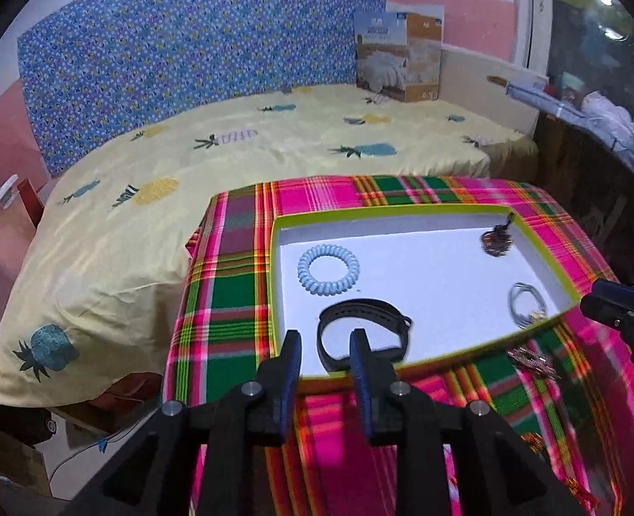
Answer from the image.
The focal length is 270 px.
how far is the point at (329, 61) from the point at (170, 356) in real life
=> 1.540 metres
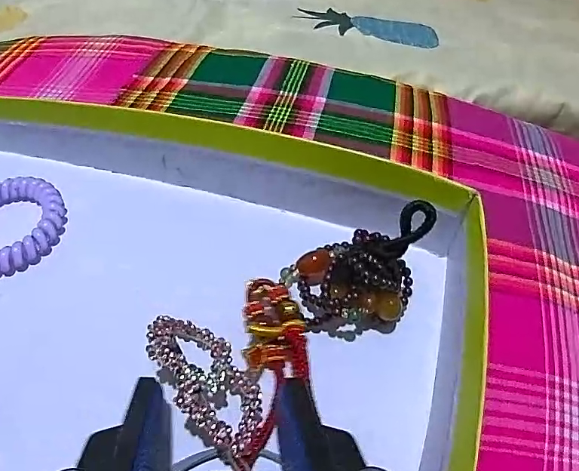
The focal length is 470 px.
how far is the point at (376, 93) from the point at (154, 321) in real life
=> 0.175 metres
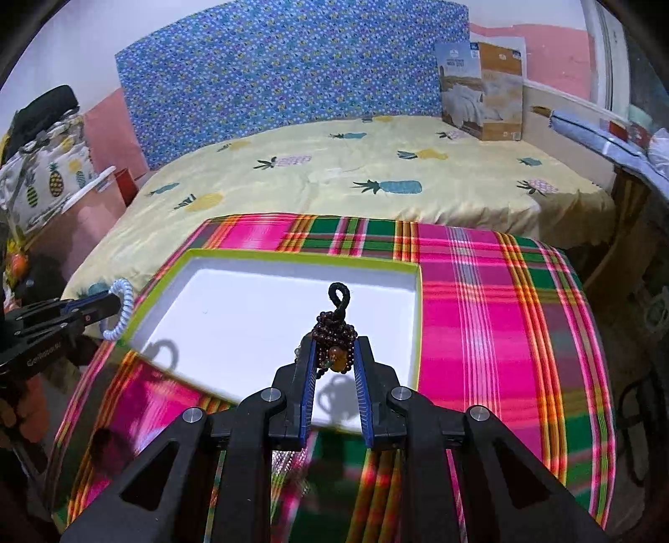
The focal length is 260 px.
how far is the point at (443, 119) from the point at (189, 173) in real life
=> 1.364 metres
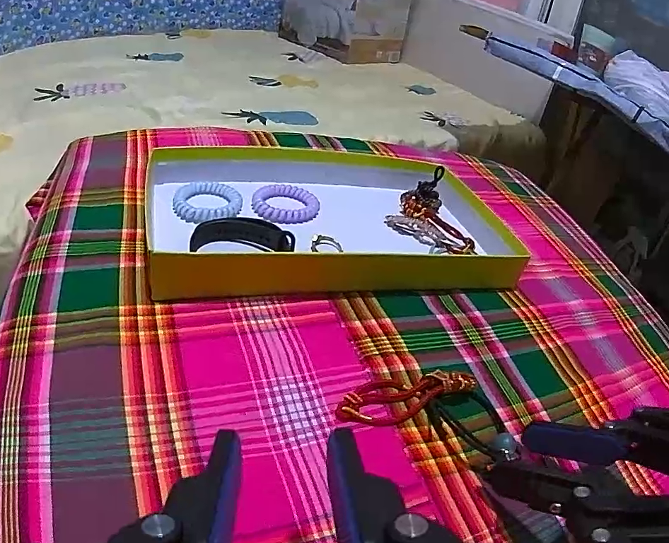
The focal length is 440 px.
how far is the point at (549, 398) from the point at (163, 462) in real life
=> 0.232 metres
